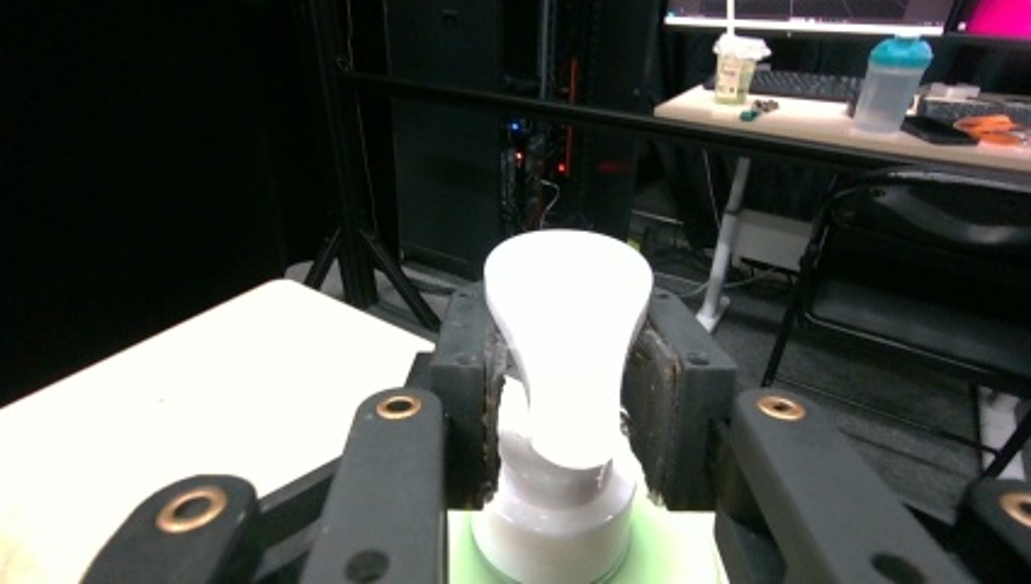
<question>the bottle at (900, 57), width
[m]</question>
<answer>approximately 0.084 m</answer>
